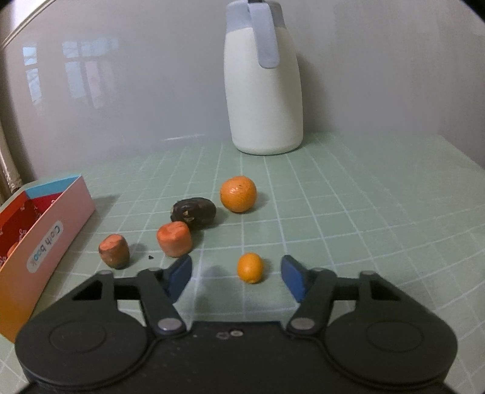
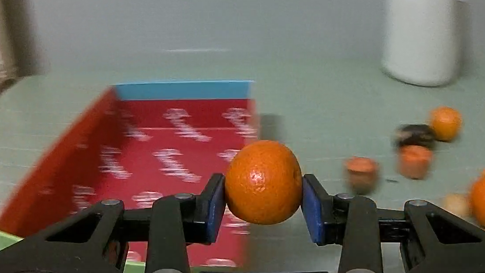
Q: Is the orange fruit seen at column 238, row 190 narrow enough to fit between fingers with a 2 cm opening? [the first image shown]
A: no
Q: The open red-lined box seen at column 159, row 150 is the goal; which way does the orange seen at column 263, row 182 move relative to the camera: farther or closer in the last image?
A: farther
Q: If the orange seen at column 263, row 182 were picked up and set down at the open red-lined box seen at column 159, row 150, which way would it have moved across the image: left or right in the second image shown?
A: left
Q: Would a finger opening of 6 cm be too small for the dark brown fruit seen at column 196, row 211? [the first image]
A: no
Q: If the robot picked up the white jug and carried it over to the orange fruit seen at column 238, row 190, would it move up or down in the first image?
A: down
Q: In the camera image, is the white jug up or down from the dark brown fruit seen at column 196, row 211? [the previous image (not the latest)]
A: up
